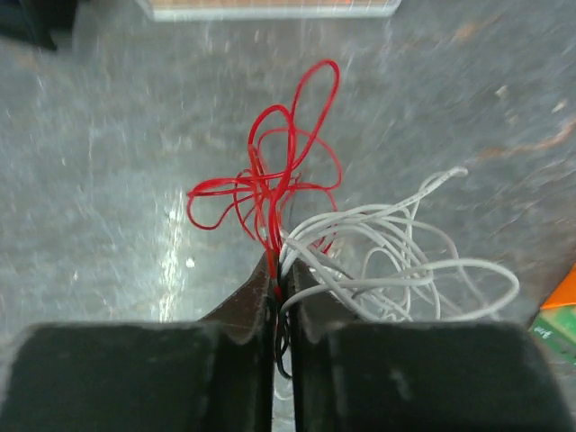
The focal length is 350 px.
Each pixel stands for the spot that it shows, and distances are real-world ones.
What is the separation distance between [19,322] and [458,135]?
0.398 metres

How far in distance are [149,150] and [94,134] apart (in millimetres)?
49

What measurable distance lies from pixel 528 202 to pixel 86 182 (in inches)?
14.27

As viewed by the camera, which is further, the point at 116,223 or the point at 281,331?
the point at 116,223

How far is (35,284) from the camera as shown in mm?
295

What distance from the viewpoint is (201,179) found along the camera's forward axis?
0.946 feet

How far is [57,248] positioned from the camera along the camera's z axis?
294mm

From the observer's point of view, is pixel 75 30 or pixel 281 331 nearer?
pixel 281 331

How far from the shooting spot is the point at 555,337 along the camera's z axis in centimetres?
27.8

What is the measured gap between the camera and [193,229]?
290 millimetres

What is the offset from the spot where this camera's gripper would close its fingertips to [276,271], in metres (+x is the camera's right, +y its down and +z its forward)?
(-0.001, 0.000, -0.031)

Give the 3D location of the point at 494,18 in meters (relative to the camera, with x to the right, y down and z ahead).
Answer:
(0.167, -0.159, 0.279)

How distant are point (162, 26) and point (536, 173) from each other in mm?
327

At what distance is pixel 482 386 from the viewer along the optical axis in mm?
30

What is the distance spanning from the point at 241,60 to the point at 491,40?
0.663 ft

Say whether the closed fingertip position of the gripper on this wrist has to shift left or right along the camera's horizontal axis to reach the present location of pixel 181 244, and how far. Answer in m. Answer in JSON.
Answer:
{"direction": "left", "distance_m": 0.084}

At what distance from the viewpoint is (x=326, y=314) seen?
0.083 meters

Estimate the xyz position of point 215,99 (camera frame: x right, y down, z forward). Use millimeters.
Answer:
(-58, -96, 287)

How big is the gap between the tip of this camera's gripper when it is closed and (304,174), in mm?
147

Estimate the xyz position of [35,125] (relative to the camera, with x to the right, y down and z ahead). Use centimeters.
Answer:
(-21.1, -7.6, 29.2)

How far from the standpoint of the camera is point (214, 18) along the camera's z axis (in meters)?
0.285

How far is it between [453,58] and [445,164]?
86 millimetres

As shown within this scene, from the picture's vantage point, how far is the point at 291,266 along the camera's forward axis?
0.122 m

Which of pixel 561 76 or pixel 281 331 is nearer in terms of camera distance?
pixel 281 331

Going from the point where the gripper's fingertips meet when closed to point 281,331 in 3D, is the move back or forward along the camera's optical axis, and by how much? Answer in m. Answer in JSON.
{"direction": "back", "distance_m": 0.051}
